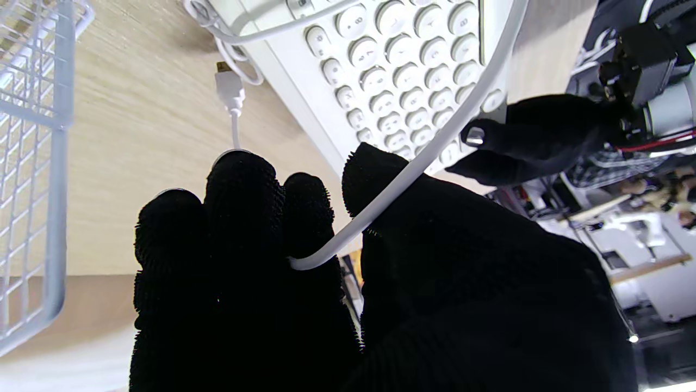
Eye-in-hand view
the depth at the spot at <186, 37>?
The depth is 17.6 centimeters.
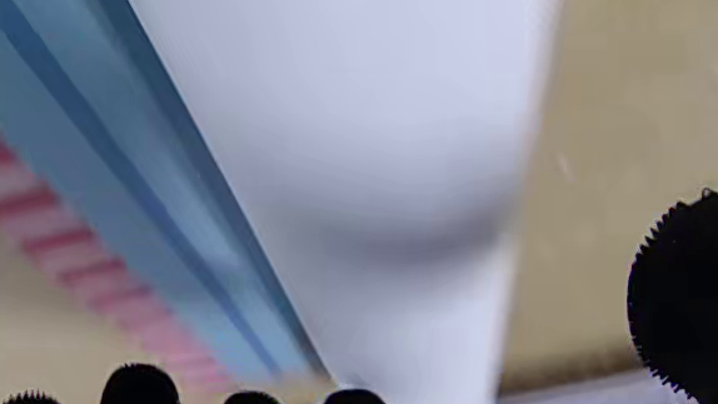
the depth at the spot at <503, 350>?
The depth is 30.2 centimeters.
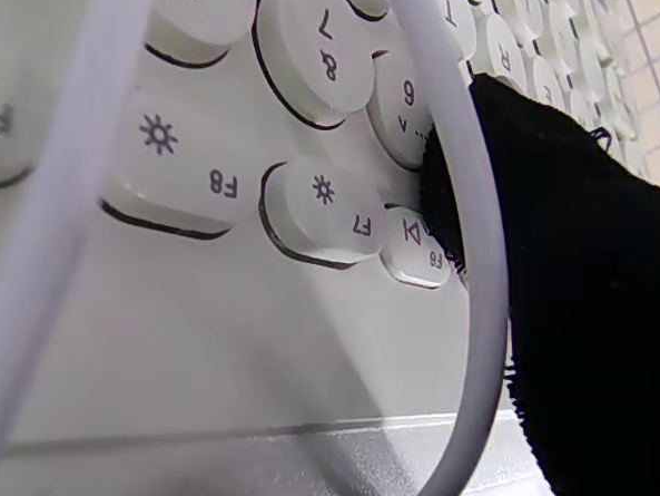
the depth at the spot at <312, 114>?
The depth is 8.7 centimeters.
